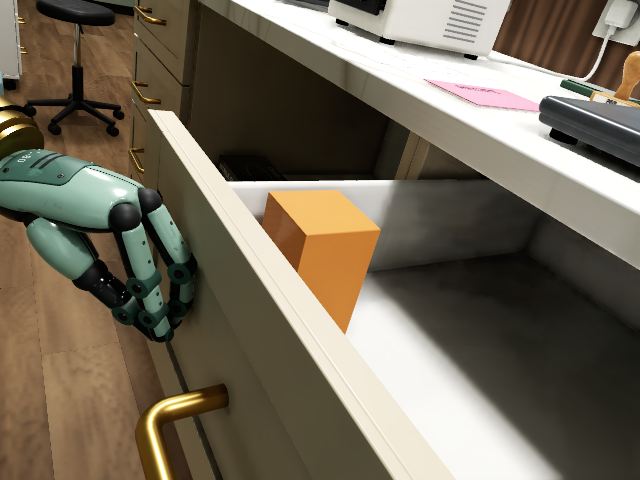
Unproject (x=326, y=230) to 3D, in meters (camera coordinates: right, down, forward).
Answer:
(0.004, -0.006, 0.321)

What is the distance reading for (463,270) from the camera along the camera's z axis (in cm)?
54.0

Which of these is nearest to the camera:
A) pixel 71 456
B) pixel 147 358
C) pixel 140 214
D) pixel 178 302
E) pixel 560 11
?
pixel 140 214

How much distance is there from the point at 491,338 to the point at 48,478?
93.6 cm

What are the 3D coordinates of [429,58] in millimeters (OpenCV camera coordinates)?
(150, -248, 660)

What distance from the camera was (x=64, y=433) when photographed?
103.4 centimetres

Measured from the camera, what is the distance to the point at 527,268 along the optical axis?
1.910 feet

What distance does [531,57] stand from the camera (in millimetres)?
990

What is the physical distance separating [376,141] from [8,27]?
7.276 ft

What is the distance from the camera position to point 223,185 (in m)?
0.25

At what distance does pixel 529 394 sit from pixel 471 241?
20.5 centimetres

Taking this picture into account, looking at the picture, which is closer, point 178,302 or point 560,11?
point 178,302

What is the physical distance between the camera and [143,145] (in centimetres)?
139.3

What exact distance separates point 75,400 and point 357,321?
95.9 centimetres

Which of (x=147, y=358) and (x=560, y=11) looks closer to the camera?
(x=560, y=11)

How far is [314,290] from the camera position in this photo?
1.122 feet

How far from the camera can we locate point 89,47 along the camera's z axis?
3803 millimetres

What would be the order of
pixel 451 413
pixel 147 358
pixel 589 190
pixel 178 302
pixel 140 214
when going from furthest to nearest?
pixel 147 358 > pixel 451 413 > pixel 589 190 > pixel 178 302 > pixel 140 214

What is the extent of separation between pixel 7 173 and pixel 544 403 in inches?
15.66

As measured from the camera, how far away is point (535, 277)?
1.859 ft

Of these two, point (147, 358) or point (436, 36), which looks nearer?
point (436, 36)

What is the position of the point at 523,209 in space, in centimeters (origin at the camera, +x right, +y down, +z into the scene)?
(24.0, -3.6, 56.9)

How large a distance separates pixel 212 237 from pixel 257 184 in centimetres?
14.3
